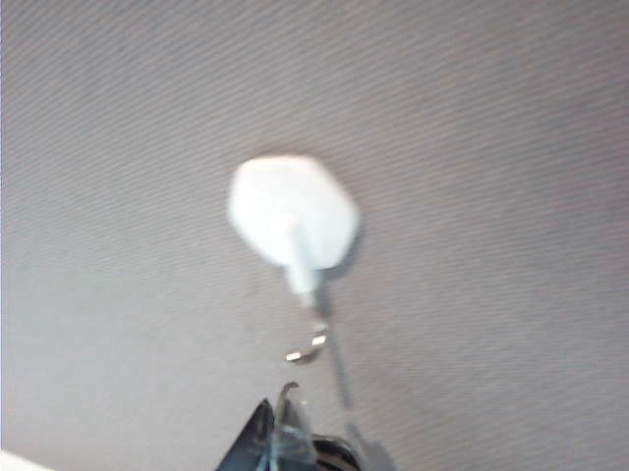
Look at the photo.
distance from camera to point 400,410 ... 134 millimetres
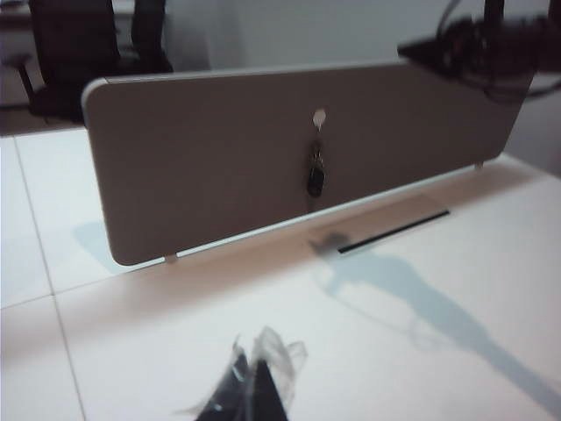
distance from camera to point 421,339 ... 667 millimetres
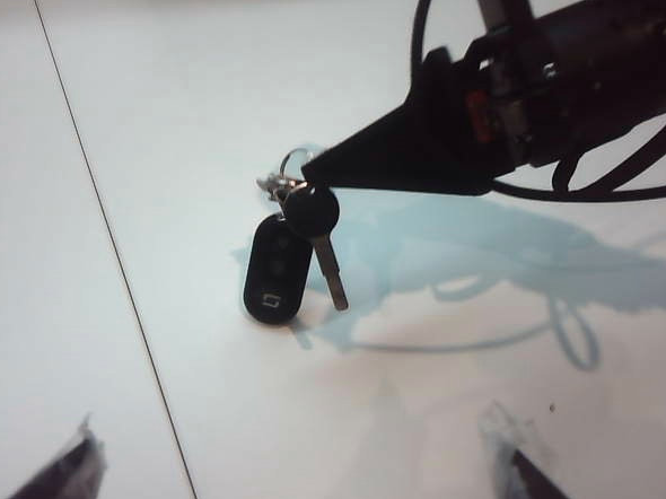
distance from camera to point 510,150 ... 201 millimetres
